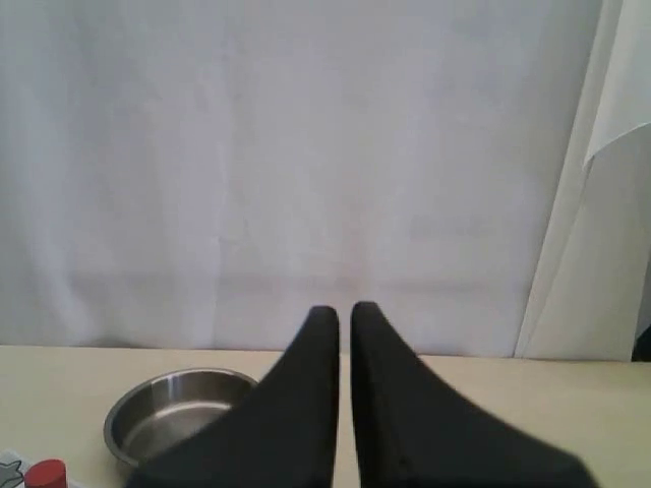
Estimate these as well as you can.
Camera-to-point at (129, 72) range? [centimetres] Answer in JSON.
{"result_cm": 67.1}
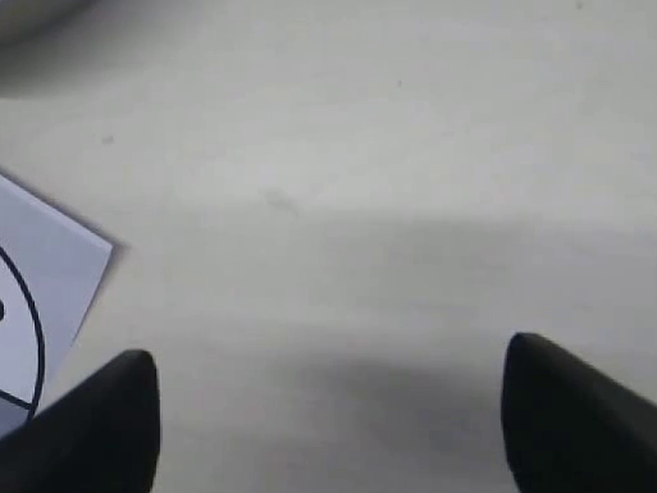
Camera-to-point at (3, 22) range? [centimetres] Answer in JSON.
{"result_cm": 17.3}
